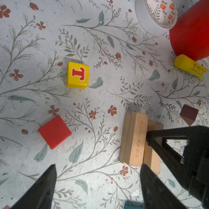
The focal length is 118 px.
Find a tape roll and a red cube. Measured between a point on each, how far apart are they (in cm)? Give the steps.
Tape roll: pixel (158, 13), depth ≈ 26.7 cm
Red cube: pixel (55, 131), depth ≈ 15.0 cm
Offset across the image ≈ 29.5 cm
Depth offset = 26.7 - 15.0 = 11.7 cm
Total distance = √(offset across the image² + depth offset²) = √(29.5² + 11.7²) = 31.7 cm
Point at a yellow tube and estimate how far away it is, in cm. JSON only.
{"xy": [188, 66], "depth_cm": 25.5}
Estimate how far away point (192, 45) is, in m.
0.244
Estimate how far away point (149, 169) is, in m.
0.086
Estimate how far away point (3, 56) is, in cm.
14.9
